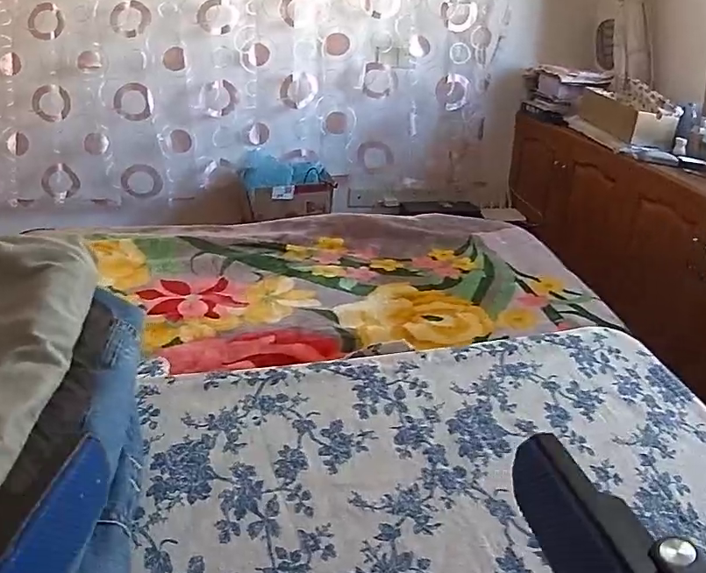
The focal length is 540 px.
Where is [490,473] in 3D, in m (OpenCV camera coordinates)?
(0.101, 0.135, 0.366)

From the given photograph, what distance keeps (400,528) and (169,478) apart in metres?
0.160

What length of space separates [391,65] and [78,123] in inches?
48.32

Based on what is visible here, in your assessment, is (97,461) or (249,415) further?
(249,415)

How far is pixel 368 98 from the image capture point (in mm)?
2034

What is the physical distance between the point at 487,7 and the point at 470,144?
1.948 ft

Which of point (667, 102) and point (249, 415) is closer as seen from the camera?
point (249, 415)

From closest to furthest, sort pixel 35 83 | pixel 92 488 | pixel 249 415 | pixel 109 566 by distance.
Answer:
pixel 92 488, pixel 109 566, pixel 249 415, pixel 35 83

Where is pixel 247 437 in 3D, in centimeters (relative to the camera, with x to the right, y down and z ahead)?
(-7.8, 11.3, 38.7)

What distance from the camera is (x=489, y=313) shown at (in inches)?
44.38

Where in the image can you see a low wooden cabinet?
[625,208]

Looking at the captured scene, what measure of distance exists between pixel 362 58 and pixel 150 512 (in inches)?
76.81

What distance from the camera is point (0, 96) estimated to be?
163.3 cm

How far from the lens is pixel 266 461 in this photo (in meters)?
0.367

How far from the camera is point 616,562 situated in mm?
70

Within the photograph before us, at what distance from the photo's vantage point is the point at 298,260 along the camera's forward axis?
1282mm

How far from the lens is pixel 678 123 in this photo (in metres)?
1.621

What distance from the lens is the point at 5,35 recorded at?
1.534 meters
